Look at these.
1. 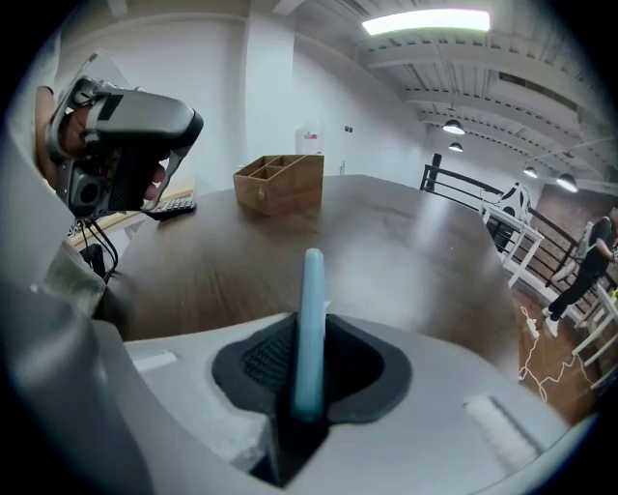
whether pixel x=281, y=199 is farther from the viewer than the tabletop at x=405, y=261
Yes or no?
Yes.

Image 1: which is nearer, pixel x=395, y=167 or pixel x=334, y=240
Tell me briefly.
Looks like pixel x=334, y=240.

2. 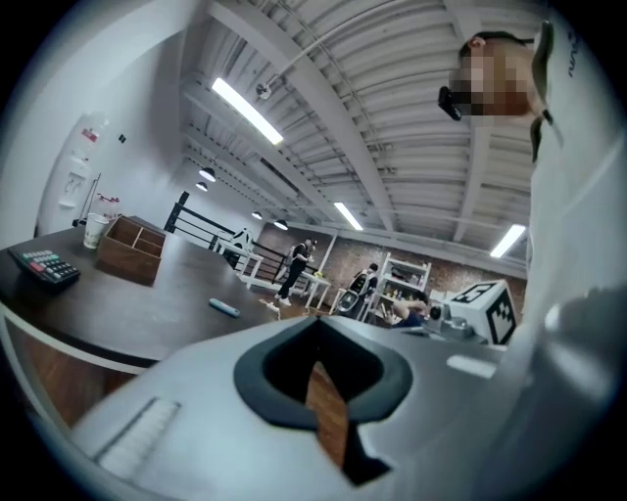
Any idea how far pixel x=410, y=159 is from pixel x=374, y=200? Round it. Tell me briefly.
About 39 inches, straight-line.

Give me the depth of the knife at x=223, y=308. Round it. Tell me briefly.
Depth: 16 inches.

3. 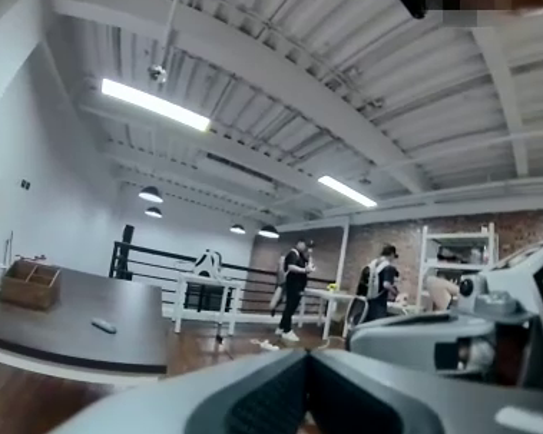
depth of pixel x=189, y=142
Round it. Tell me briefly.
Maybe 126 inches.

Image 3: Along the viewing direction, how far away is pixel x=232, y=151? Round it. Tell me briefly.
I'd estimate 138 inches.

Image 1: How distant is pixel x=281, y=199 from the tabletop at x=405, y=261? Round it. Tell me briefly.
The distance is about 9 inches.

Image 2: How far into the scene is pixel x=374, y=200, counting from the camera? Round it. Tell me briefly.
Roughly 103 inches from the viewpoint.

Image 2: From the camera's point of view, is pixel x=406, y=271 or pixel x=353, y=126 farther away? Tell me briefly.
That would be pixel x=406, y=271.

